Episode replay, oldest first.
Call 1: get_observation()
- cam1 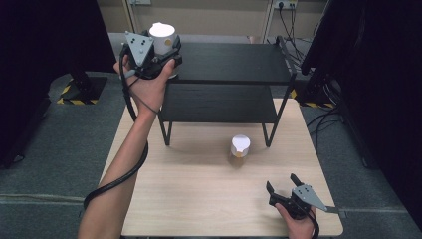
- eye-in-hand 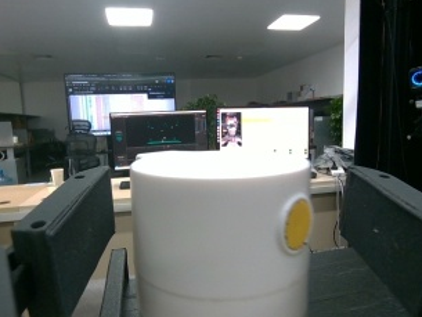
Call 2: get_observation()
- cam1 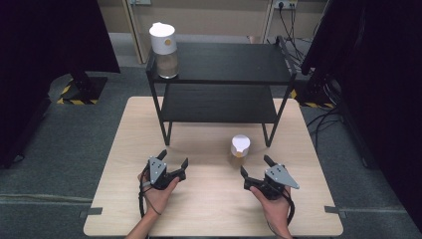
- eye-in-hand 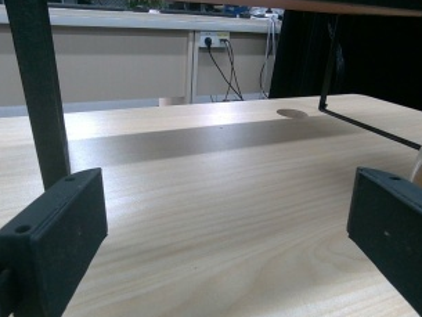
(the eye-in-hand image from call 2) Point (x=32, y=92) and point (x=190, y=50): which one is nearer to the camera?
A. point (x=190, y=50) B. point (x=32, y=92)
B
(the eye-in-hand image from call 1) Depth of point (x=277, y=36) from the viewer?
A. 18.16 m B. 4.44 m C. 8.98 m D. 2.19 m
B
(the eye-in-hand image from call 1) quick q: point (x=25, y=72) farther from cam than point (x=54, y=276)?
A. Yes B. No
A
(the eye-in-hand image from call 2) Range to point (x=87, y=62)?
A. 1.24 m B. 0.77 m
A
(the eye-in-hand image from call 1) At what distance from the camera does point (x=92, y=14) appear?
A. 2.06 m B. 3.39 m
B
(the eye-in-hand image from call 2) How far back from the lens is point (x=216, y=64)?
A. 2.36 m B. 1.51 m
B
